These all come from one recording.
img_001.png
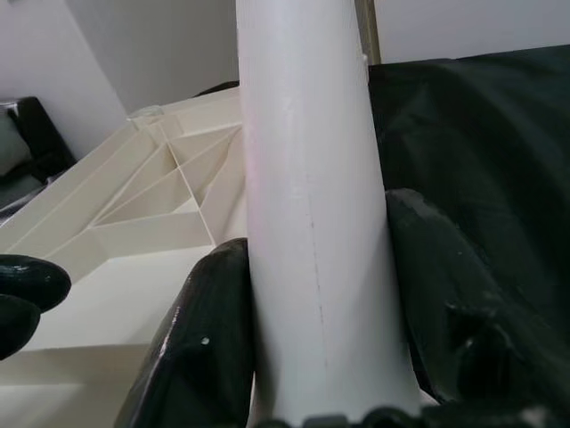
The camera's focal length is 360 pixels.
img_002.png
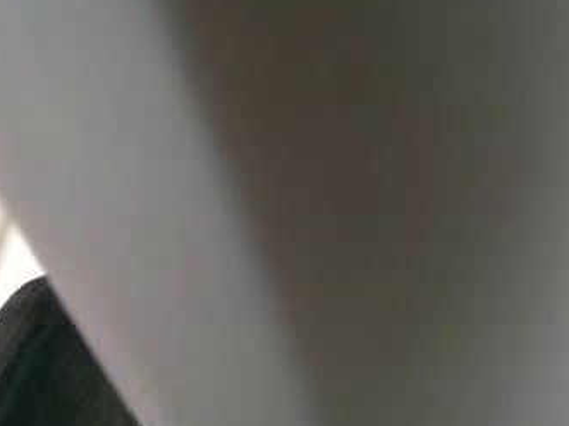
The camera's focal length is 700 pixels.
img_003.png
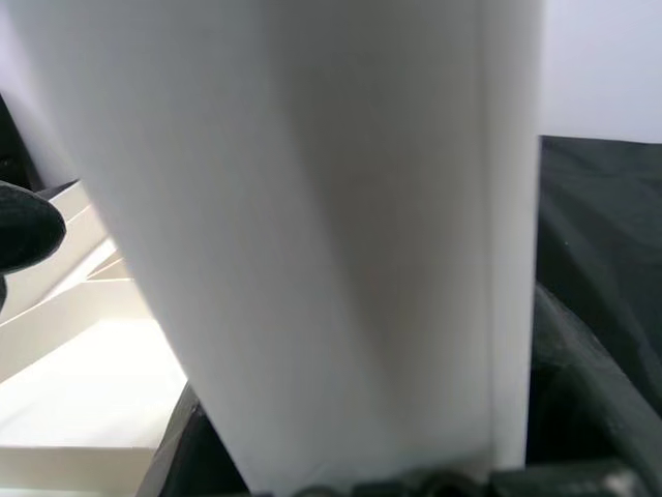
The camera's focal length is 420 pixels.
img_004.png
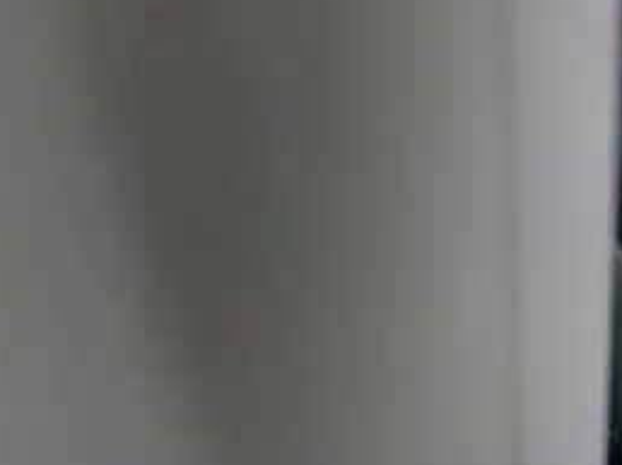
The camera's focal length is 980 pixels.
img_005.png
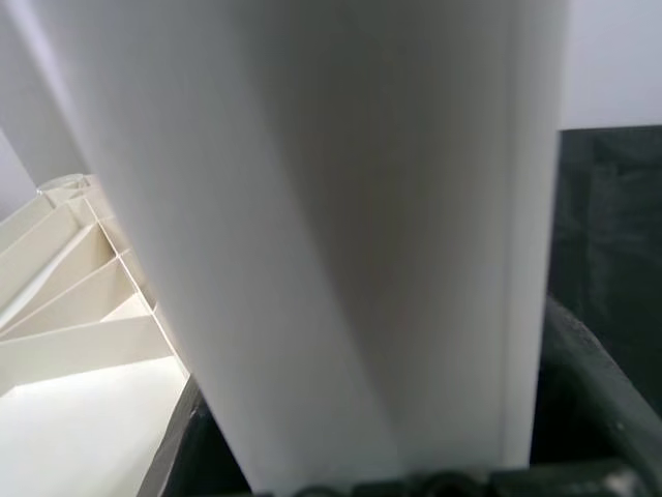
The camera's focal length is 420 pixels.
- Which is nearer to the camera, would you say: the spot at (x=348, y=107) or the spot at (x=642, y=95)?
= spot at (x=348, y=107)
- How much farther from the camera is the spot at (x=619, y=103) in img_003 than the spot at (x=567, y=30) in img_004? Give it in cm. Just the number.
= 34.8
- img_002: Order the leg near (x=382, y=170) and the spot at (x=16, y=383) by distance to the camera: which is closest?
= leg near (x=382, y=170)
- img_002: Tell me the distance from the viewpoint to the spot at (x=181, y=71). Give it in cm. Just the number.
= 4.2
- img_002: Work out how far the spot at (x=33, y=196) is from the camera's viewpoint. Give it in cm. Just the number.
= 4.8
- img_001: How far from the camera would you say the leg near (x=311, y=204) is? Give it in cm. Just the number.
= 7.2
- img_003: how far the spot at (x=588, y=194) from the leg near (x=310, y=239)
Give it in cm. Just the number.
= 36.5
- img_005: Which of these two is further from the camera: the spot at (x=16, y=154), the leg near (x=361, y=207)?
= spot at (x=16, y=154)
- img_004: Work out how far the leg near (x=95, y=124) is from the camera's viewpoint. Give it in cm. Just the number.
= 4.5
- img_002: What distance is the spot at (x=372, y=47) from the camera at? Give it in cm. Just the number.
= 4.1
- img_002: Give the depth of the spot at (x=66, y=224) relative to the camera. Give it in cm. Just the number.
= 4.9
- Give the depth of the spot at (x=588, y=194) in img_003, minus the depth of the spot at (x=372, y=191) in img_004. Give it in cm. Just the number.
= 29.2
